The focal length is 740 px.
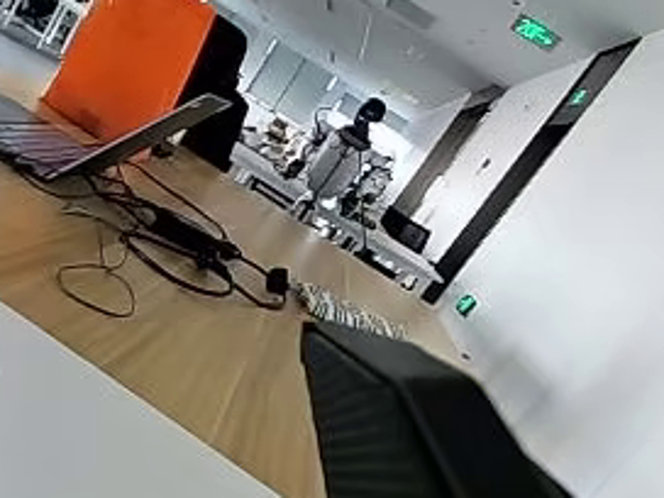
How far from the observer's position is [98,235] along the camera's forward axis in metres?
0.71

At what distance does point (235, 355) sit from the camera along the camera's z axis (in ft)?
2.13

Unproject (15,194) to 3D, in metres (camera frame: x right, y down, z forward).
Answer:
(-0.302, -0.053, 0.671)

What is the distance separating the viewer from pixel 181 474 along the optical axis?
41.0 cm

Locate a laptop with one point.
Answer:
(37,133)

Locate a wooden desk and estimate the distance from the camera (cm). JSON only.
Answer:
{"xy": [179, 379], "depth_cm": 52.7}

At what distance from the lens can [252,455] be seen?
0.49 m

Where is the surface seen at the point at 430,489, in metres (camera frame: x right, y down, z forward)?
(0.008, 0.021, 0.068)

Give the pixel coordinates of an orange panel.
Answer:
[133,47]

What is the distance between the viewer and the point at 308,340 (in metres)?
0.10

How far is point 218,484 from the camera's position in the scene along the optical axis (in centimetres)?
42.6

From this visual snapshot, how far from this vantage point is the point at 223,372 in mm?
599

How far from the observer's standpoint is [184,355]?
0.58 m
